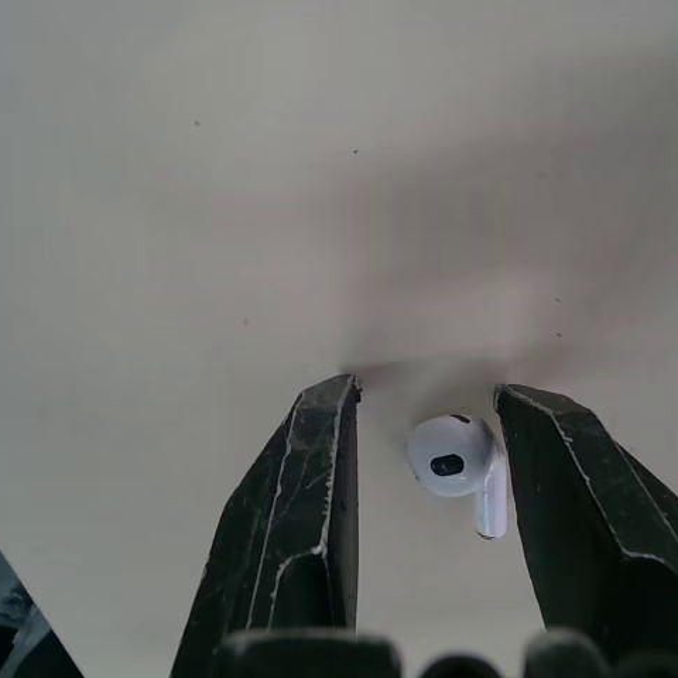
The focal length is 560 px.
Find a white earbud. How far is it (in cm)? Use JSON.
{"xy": [456, 459], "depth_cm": 10.4}
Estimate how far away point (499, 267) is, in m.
0.099
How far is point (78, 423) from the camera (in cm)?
11.0
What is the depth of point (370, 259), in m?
0.099
